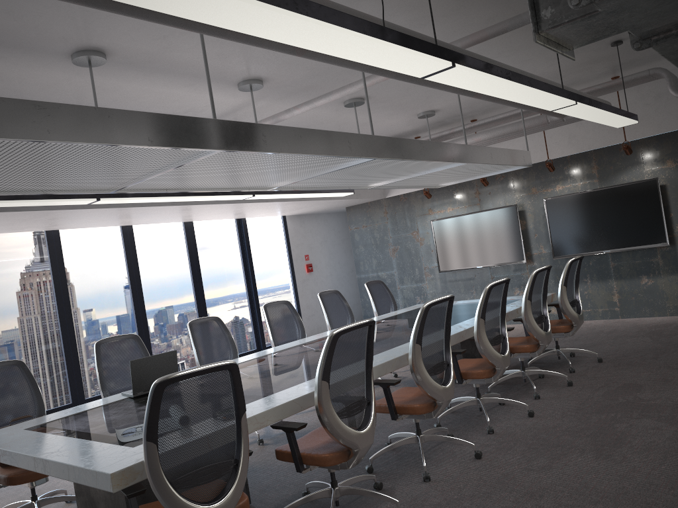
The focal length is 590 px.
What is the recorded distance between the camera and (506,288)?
4886 millimetres

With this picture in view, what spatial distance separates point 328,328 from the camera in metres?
6.99

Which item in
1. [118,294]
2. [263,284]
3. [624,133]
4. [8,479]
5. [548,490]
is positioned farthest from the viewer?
[263,284]

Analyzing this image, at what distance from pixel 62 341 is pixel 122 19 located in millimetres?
5615

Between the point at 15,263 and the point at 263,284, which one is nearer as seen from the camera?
the point at 15,263

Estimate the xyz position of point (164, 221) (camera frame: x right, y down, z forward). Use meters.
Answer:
(-2.72, -0.51, 9.15)

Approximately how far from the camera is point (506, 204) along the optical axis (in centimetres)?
964

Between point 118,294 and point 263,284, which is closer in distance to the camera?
point 118,294

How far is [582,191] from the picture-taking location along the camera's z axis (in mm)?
8727

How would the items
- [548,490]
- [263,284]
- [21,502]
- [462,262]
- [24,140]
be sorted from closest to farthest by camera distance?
[24,140] < [548,490] < [21,502] < [462,262] < [263,284]

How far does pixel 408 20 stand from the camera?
477 cm

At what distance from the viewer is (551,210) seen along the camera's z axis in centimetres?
905

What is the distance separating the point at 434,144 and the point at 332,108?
2.02m

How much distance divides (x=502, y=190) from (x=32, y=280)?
720 cm

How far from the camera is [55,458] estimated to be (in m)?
2.99

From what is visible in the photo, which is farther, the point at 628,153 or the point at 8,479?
the point at 628,153

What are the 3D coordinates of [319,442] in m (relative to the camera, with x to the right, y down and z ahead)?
(-0.12, 1.14, 3.55)

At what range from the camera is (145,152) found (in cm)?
341

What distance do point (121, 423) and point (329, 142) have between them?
7.81 ft

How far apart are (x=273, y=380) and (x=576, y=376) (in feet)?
10.8

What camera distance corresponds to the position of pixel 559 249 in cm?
903

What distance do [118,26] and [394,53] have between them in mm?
2272

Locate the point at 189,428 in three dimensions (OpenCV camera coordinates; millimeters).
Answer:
(-672, 785, 2643)
